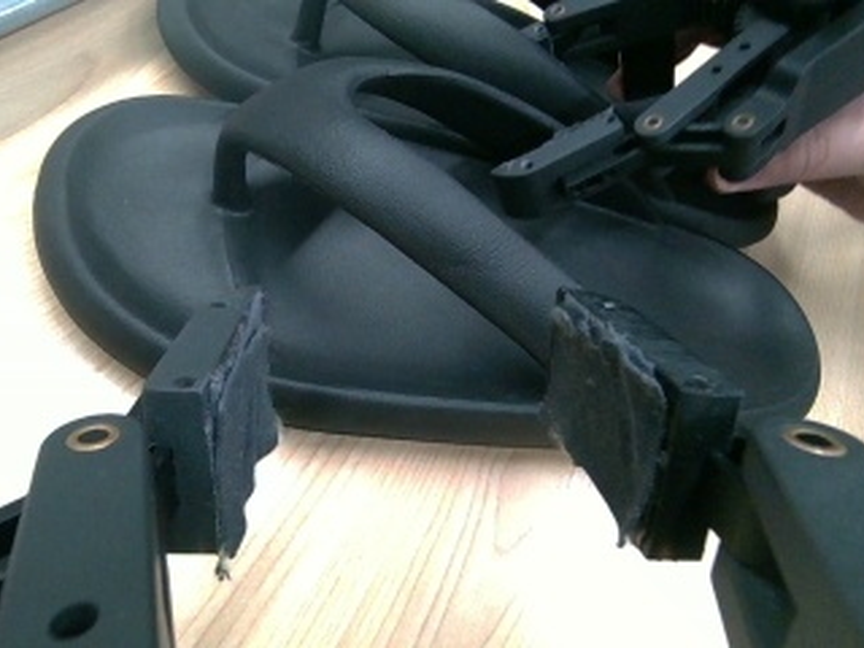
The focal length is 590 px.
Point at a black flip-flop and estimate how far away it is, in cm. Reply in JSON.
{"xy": [193, 190], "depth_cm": 18.8}
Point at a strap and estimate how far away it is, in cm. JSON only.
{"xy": [298, 125], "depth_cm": 15.9}
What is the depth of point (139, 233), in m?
0.175
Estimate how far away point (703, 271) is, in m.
0.228
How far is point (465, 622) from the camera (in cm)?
16.4
